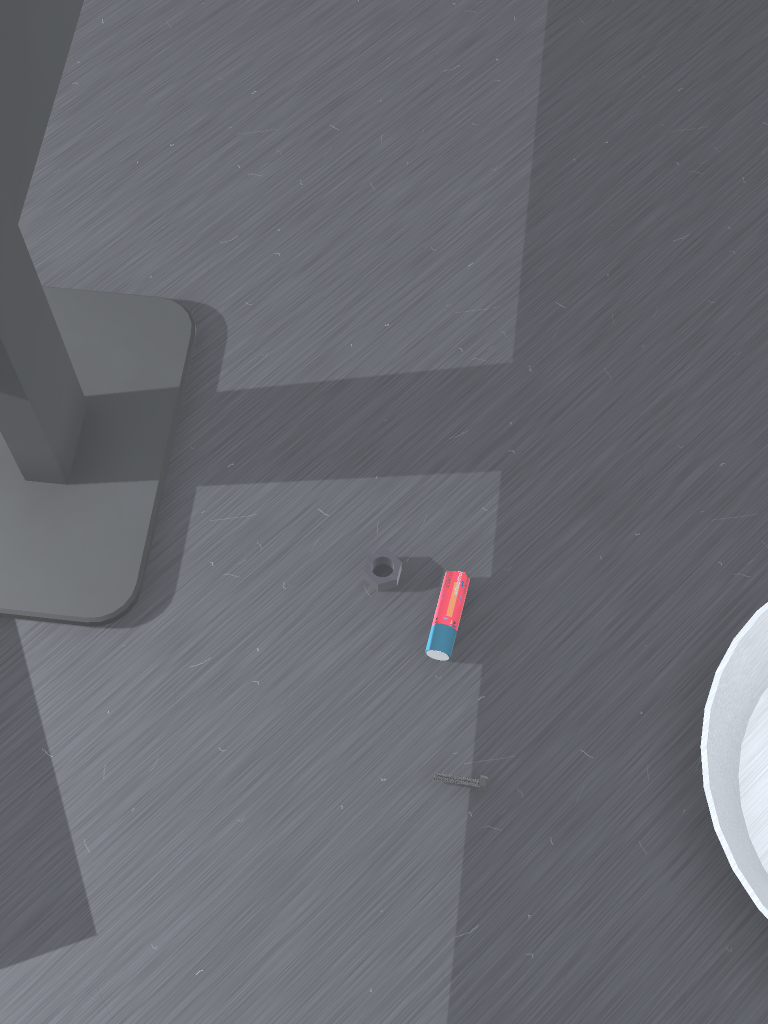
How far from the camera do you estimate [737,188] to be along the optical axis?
94.2cm

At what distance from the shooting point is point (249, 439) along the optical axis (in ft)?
2.833

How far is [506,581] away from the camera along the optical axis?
0.819 meters

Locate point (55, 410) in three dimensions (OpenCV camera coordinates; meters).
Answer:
(-0.182, -0.056, 0.804)

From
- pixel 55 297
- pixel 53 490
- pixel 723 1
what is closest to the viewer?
pixel 53 490

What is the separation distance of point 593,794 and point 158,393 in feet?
1.134

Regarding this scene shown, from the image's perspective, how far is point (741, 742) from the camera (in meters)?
0.769

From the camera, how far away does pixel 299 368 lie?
2.905ft

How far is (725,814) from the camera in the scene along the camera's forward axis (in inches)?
28.52

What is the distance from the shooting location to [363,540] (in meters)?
0.832

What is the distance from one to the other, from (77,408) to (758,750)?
429mm

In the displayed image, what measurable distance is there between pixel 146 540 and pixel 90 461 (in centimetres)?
6.3

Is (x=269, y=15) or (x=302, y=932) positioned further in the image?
(x=269, y=15)

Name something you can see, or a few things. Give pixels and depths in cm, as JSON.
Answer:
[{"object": "bolt", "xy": [464, 781], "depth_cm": 76.2}]

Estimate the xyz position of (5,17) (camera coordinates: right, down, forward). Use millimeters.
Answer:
(-193, -253, 740)

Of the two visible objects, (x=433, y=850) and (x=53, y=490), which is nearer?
(x=433, y=850)

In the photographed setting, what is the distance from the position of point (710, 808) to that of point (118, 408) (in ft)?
1.343

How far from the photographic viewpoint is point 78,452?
85.0 centimetres
